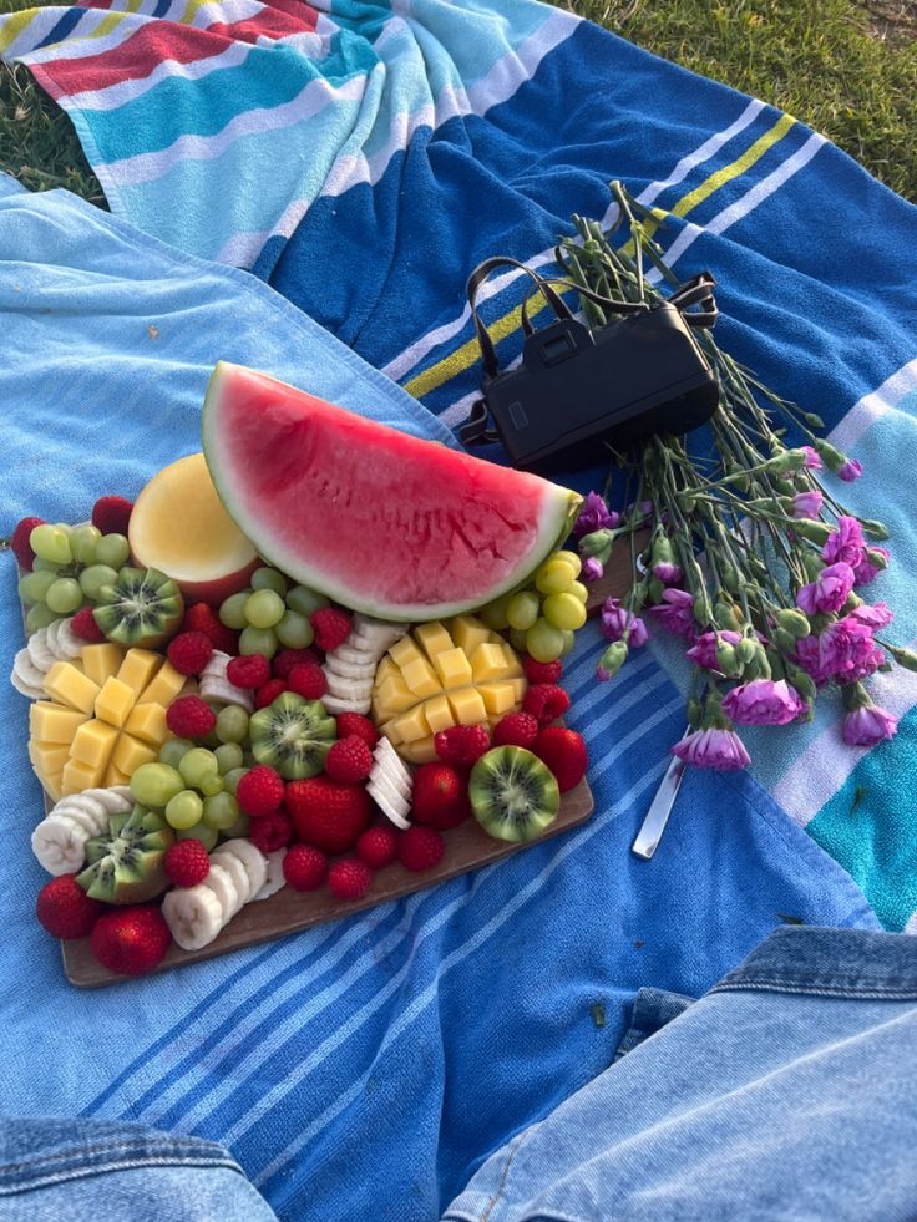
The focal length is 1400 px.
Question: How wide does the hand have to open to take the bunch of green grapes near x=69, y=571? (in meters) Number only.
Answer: 0.073

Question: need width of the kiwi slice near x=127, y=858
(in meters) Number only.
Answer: 0.052

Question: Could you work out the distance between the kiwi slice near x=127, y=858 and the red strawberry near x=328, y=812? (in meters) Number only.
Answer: 0.105

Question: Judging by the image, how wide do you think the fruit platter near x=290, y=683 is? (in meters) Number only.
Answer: 0.368

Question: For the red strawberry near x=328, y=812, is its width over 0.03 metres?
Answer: yes

